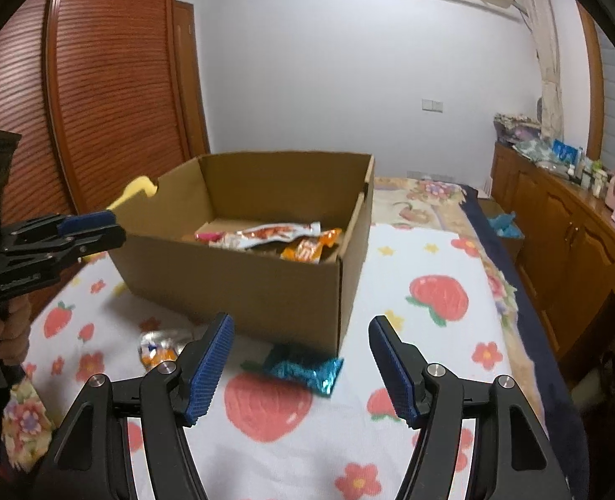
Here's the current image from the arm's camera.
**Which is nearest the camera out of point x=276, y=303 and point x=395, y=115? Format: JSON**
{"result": "point x=276, y=303"}

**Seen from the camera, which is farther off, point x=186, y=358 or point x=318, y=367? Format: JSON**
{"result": "point x=318, y=367"}

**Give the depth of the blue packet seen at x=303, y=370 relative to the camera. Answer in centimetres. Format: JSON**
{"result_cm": 20.7}

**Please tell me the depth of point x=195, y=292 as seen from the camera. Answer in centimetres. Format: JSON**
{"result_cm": 22.7}

